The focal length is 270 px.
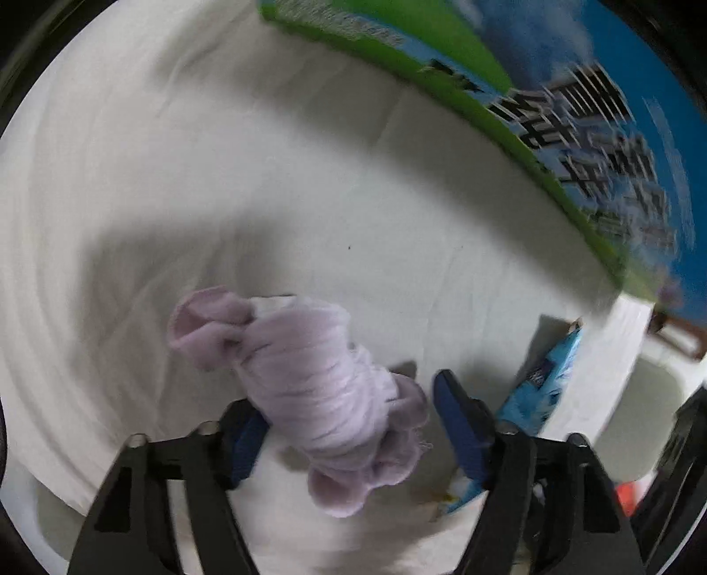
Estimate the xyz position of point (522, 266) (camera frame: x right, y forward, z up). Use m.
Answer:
(0.092, 0.127, 0.018)

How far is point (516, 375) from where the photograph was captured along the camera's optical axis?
0.145 meters

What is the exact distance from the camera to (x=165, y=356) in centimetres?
9.4

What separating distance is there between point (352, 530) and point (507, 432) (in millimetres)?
154

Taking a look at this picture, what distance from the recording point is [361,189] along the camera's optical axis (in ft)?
0.326

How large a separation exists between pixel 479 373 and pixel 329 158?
129mm

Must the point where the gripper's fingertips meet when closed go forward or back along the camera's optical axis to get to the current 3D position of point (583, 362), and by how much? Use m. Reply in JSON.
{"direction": "forward", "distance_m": 0.036}

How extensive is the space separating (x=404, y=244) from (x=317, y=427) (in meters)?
0.076

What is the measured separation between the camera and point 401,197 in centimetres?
10.4

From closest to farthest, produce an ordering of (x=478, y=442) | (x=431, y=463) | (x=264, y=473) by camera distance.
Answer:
(x=478, y=442)
(x=264, y=473)
(x=431, y=463)

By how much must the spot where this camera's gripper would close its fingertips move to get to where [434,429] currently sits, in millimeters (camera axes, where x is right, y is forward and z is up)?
(46, 6, -39)

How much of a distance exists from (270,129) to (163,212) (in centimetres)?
5.3

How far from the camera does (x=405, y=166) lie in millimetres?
101

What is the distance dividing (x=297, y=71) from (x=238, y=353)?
11.2cm

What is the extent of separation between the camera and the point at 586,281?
151 mm

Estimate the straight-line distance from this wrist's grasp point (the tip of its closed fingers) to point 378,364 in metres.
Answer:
0.019

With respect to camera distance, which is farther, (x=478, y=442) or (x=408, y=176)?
(x=408, y=176)

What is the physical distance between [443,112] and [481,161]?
3.0cm

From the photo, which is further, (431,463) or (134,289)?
(431,463)

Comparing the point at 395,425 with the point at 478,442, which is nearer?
the point at 478,442

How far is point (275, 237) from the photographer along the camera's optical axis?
3.77 inches

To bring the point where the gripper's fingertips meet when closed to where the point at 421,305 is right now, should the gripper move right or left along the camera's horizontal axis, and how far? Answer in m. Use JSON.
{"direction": "right", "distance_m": 0.029}

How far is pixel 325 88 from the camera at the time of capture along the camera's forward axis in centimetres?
8.7

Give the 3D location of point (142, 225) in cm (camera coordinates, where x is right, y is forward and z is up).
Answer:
(-8.4, 8.1, 2.9)

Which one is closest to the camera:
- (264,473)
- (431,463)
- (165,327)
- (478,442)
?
(478,442)

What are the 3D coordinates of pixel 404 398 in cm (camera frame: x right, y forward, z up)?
(2.0, 10.2, -4.0)

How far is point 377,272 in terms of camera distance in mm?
108
